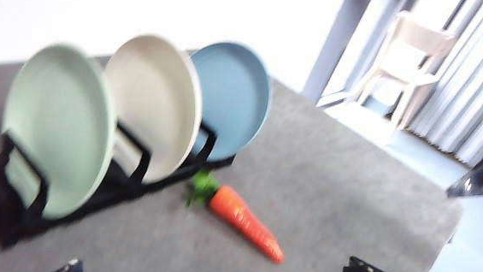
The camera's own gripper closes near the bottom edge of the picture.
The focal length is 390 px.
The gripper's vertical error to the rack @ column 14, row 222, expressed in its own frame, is 11.9 cm down.
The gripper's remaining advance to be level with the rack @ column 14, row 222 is 29.7 cm.
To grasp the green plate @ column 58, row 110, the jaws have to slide left.
